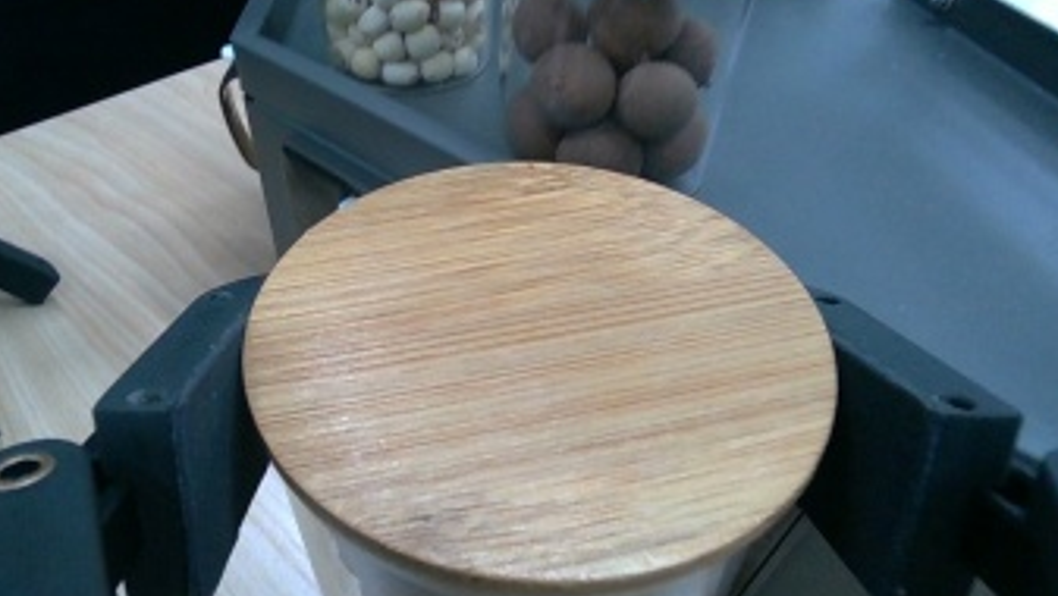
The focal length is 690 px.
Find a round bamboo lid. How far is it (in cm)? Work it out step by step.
Pixel: (541, 371)
Endpoints: (246, 377), (833, 377)
Size in pixels = 833 - 246 = 587 px
Real size ≈ 5.0 cm
Depth = focal length * real size / size in pixels = 690 * 5.0 / 587 = 5.9 cm
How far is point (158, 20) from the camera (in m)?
1.08
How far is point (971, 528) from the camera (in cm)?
6.4
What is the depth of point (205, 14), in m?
1.13
